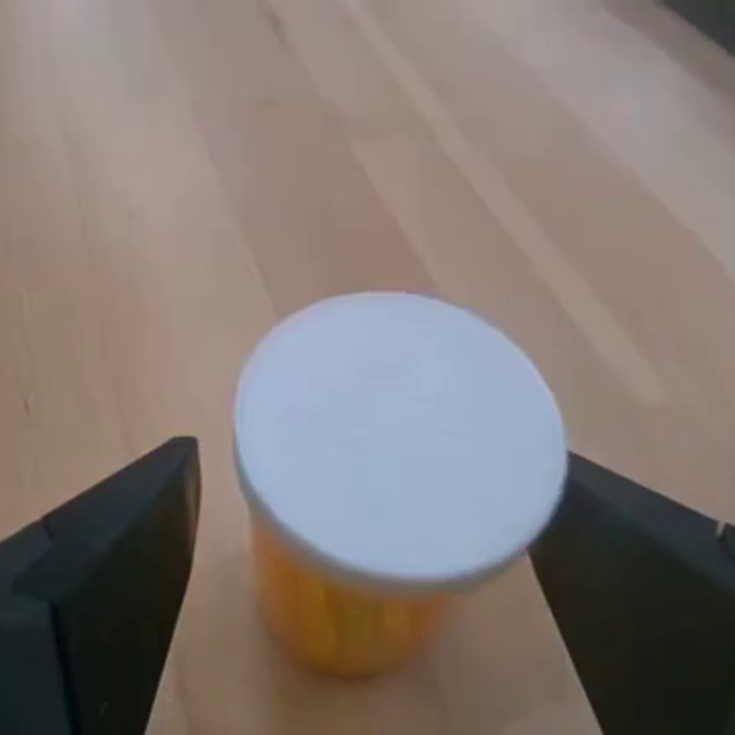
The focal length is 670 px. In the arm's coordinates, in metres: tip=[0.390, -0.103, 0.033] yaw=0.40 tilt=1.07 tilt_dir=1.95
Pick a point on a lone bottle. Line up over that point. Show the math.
Lone bottle: pixel (397, 454)
Spot straight below the gripper: (365, 476)
Offset right in the image ≈ 0.000 m
Offset up in the image ≈ -0.012 m, after correcting for the viewing angle (in raw pixels, the point is above the landing spot)
Image right, in the arm's axes = (cos(yaw), sin(yaw)) = (cos(0.40), sin(0.40)) = (0.921, 0.389)
Image up, in the arm's axes = (-sin(yaw), cos(yaw)) = (-0.389, 0.921)
Move = offset right × image right + offset up × image up = 0.000 × (0.921, 0.389) + (-0.012) × (-0.389, 0.921) = (0.005, -0.011) m
Target = tip + move = (0.390, -0.103) + (0.005, -0.011) = (0.395, -0.114) m
Distance to move = √(0.005² + (-0.011)²) = 0.012 m
Lined up before moving (within 0.02 m)? 0.012 < 0.02, so yes
